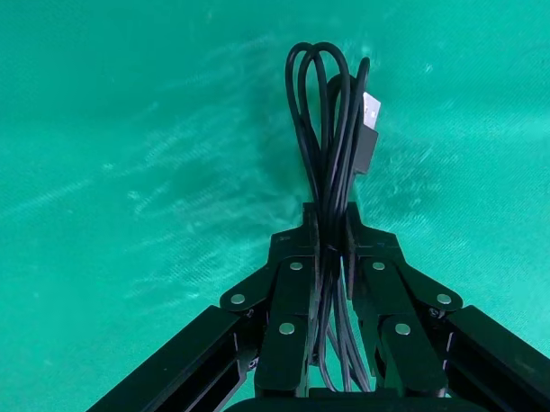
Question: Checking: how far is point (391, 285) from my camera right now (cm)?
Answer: 10.0 centimetres

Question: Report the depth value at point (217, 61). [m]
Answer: 0.160 metres

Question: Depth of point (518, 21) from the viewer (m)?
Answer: 0.150 metres

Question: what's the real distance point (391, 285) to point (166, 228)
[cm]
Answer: 11.1 centimetres

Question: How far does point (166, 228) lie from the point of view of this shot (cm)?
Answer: 17.8 centimetres

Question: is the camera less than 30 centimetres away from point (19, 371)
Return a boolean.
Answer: True

